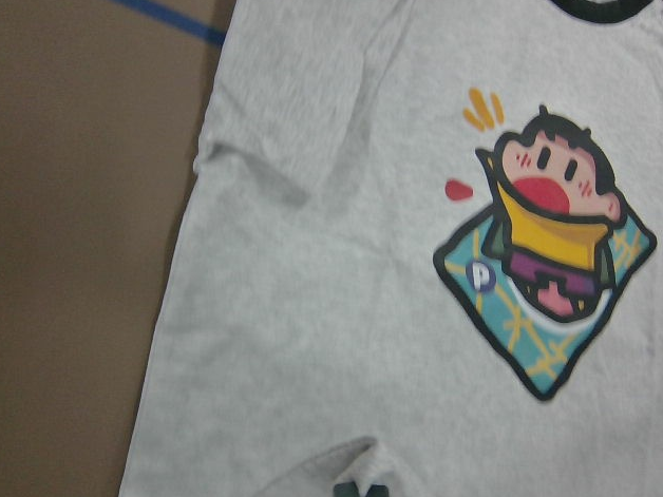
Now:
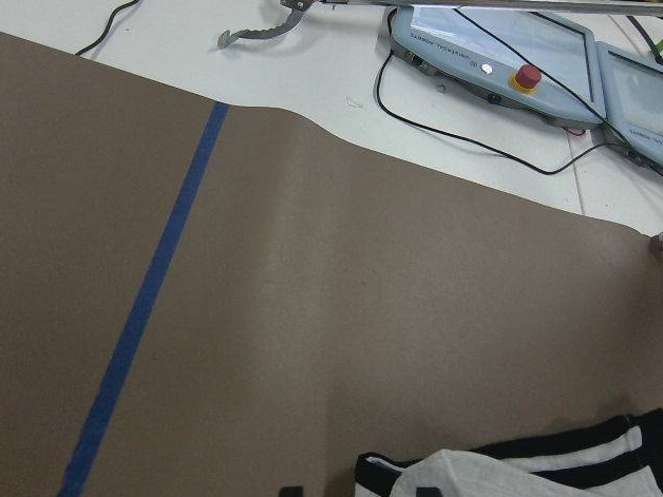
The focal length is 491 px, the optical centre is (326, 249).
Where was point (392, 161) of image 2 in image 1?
out of view
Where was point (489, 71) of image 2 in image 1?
out of view
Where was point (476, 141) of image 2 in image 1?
out of view
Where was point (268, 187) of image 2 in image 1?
out of view
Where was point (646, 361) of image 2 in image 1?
out of view
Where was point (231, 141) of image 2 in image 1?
out of view
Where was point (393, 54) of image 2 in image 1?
out of view
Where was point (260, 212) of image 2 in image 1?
out of view
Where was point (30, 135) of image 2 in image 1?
out of view
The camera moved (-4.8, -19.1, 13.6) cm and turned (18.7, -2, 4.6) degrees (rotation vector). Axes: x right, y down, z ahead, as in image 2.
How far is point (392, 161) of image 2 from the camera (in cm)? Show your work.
Same point in image 1: out of view, so can't triangulate
Depth by eye ≈ 37.1 cm
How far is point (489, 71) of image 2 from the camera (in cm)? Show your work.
Same point in image 1: out of view, so can't triangulate
Depth by eye ≈ 60.5 cm
